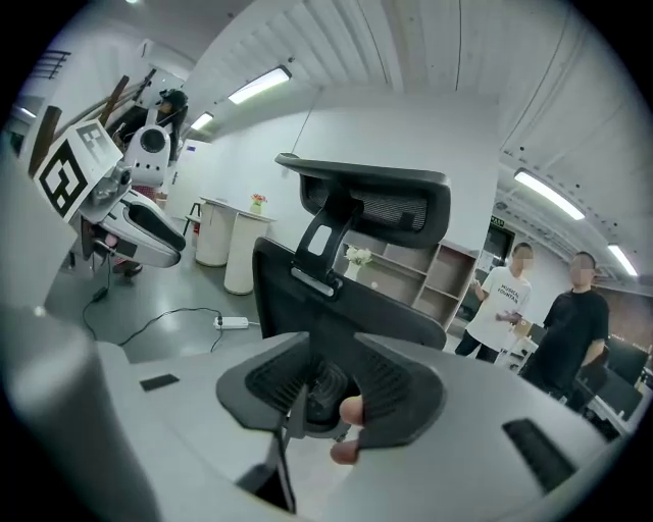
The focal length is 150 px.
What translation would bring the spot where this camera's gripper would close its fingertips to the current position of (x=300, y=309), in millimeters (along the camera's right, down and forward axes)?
(-61, 66, 253)

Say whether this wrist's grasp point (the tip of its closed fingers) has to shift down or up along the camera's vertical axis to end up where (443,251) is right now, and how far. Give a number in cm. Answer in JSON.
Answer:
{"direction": "up", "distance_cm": 11.2}

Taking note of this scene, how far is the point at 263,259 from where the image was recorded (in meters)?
0.41

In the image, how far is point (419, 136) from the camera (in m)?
0.98

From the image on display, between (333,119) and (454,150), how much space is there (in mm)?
1238

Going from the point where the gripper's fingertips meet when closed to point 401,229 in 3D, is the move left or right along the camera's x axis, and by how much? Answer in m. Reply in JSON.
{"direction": "right", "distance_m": 0.134}

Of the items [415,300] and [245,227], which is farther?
[245,227]

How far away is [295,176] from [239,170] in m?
1.26

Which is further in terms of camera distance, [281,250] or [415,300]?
[415,300]

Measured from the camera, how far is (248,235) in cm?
127.3

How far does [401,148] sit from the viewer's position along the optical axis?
1.05 m

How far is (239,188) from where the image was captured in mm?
1972

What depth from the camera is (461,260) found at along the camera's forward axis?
2.770 ft

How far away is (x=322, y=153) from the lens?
137.3 centimetres

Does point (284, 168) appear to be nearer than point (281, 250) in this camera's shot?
No

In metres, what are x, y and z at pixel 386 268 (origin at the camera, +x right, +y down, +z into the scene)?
(0.424, 0.063, 1.100)

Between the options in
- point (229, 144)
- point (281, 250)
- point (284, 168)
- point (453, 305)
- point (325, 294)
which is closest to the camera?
point (325, 294)

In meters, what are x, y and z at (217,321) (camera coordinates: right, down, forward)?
(-0.730, 0.406, 0.850)

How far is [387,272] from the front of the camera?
3.591 ft

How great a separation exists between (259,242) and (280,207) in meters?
1.35

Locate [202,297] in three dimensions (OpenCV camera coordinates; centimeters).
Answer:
(-105.3, 31.0, 106.1)

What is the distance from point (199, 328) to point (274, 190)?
60.00 inches

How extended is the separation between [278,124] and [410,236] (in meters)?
2.50

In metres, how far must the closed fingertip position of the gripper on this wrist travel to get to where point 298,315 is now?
0.29

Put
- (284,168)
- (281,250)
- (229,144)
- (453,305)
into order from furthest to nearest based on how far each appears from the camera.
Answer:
(229,144) > (284,168) > (453,305) > (281,250)

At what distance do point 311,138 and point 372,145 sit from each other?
2.369 feet

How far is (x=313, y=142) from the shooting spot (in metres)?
1.42
